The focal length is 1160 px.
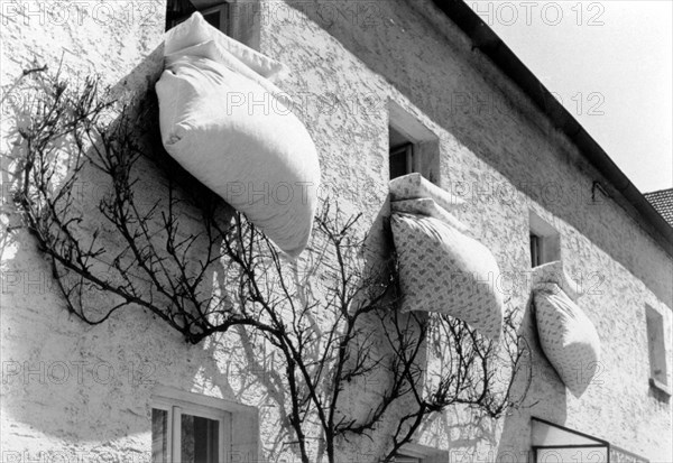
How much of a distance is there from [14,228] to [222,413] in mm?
1735

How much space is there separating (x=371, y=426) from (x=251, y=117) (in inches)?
94.2

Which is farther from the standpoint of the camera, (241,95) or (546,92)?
(546,92)

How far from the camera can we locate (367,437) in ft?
22.7

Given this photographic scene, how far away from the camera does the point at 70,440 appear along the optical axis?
4.77m

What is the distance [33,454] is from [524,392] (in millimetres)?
5485

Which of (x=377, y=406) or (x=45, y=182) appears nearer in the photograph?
(x=45, y=182)

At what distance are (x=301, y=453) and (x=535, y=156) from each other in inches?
204

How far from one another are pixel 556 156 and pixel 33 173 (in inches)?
286

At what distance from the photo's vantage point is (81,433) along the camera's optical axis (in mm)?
4828

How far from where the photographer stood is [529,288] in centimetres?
991

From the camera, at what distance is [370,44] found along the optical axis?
787 cm

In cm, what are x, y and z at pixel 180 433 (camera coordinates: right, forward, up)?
(-76, 564, -98)

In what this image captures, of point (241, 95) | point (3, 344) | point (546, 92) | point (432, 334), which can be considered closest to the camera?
point (3, 344)

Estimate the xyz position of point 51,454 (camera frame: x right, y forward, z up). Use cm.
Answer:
(-115, 466, -90)

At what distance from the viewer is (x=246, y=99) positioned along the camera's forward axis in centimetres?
539

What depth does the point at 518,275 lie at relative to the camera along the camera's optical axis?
9.70 meters

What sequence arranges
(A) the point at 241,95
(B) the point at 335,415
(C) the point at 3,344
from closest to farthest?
(C) the point at 3,344, (A) the point at 241,95, (B) the point at 335,415

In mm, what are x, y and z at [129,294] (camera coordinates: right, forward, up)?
(-923, 5160, -280)

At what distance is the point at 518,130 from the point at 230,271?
4986 millimetres

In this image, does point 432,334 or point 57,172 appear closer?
point 57,172

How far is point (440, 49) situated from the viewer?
29.5 ft

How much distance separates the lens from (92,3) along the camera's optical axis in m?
5.30
